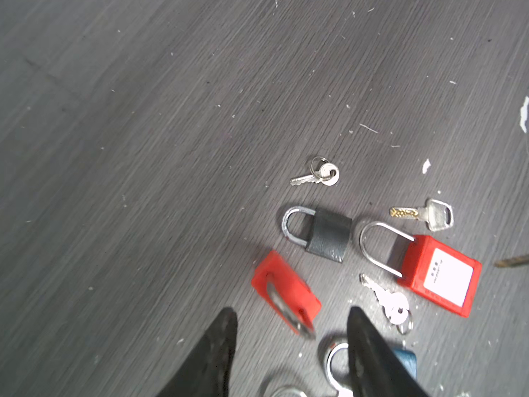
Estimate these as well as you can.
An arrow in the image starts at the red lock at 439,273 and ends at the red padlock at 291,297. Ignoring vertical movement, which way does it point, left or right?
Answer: Left
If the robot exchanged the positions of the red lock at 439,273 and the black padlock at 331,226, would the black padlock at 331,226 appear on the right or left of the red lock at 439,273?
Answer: Right
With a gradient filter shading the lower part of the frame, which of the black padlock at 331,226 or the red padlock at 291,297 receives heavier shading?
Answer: The red padlock
